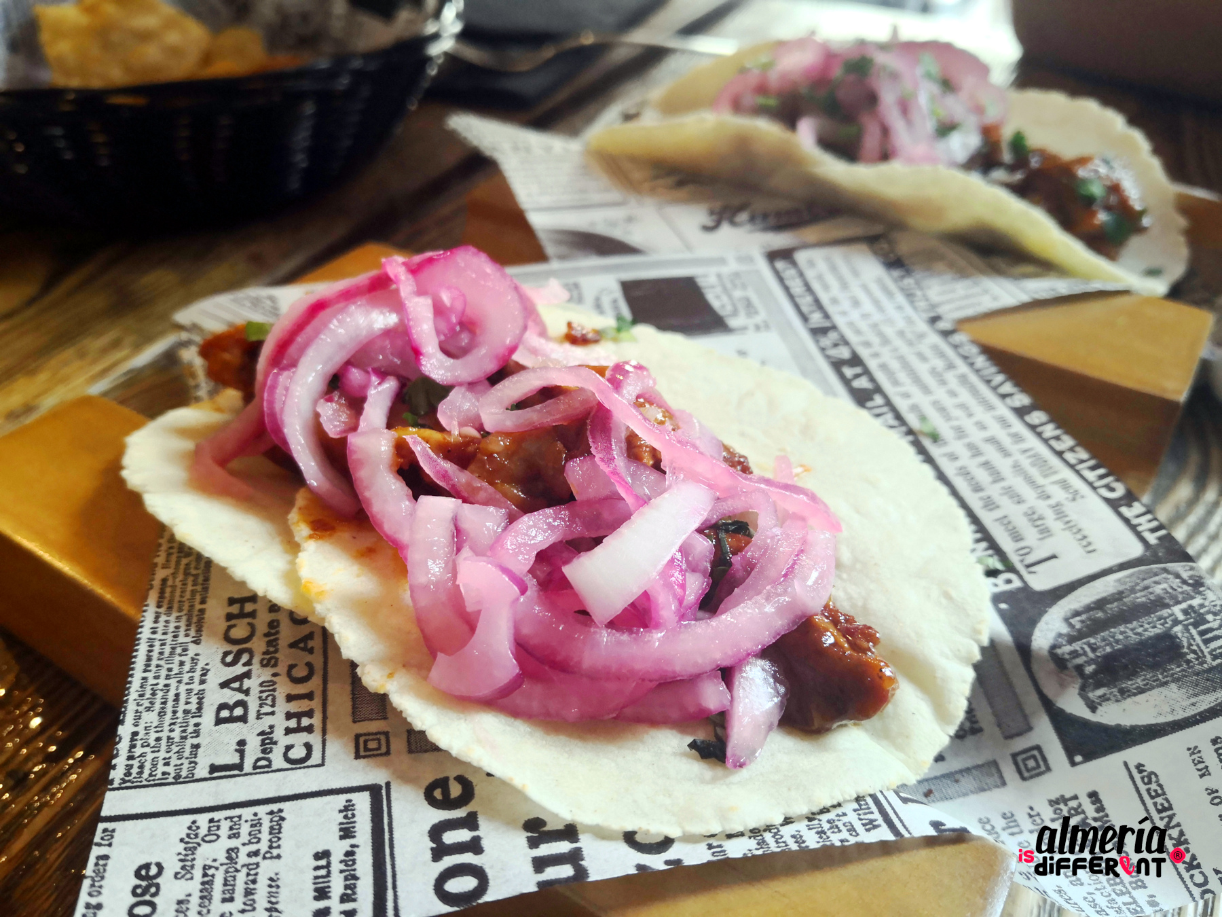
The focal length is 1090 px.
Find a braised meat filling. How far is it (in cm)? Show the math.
Position in the image: (538, 482)
Edges: (239, 325), (895, 682)
Span in the image = sqrt((895 - 239)^2 + (682 - 325)^2) = 747 px
True span: about 12.2 cm
Depth = focal length * true span / span in the image = 1090 * 12.2 / 747 = 17.8 cm
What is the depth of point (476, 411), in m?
0.186
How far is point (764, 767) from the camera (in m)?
0.162
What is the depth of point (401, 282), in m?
0.195
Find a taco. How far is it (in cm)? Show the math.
Position in the image: (582, 549)
Edges: (166, 415), (967, 690)
Span in the image = sqrt((967 - 166)^2 + (690 - 415)^2) = 847 px
True span: about 13.6 cm
Depth = focal length * true span / span in the image = 1090 * 13.6 / 847 = 17.5 cm
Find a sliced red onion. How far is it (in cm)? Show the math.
Position in the image: (650, 435)
Edges: (504, 382), (838, 521)
Span in the image = sqrt((838 - 504)^2 + (521 - 382)^2) = 362 px
True span: about 5.9 cm
Depth = focal length * true span / span in the image = 1090 * 5.9 / 362 = 17.8 cm
